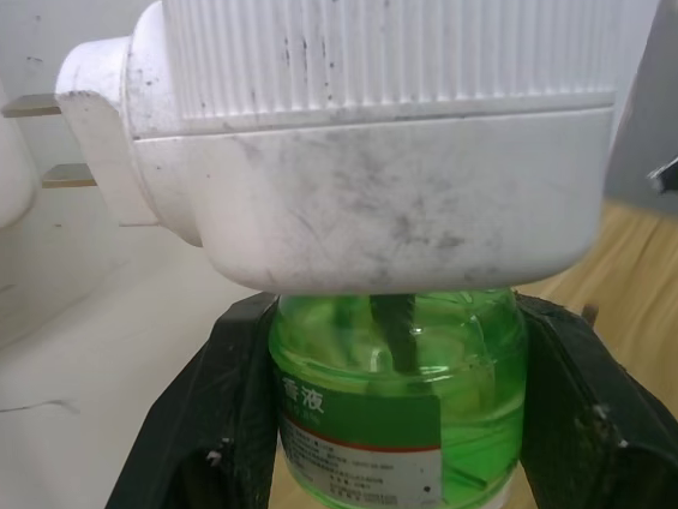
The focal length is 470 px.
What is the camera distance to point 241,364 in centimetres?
6.7

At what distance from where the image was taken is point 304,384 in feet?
0.22

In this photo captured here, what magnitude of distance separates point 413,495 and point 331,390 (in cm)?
1.9

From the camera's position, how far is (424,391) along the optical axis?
0.06 metres

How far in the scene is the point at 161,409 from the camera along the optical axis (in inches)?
2.53

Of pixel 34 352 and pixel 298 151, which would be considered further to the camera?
pixel 34 352

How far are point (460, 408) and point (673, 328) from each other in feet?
1.11

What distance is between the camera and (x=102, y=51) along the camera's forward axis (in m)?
0.06

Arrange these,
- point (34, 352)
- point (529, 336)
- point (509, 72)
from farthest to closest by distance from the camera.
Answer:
1. point (34, 352)
2. point (529, 336)
3. point (509, 72)

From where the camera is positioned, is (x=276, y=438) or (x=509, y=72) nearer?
(x=509, y=72)

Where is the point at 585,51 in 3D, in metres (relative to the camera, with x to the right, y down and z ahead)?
(0.027, -0.022, 0.052)

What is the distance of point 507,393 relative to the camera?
0.07 m

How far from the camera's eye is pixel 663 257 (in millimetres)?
397

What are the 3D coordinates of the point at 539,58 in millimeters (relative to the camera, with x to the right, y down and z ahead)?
(21, -21, 50)

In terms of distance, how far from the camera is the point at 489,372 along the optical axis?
65mm

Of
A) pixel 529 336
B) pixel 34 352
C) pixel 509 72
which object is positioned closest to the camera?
pixel 509 72

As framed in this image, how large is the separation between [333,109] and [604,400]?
0.163ft

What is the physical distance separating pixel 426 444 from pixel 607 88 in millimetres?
50

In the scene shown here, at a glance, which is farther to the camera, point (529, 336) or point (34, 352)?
point (34, 352)

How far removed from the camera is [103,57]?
6.2cm

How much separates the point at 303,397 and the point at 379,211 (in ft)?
0.10

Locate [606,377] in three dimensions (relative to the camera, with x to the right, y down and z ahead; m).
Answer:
(0.036, 0.017, 0.063)

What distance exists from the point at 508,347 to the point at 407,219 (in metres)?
0.03
